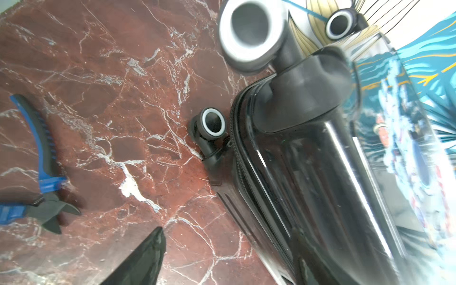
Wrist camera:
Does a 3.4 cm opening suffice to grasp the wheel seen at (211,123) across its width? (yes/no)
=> No
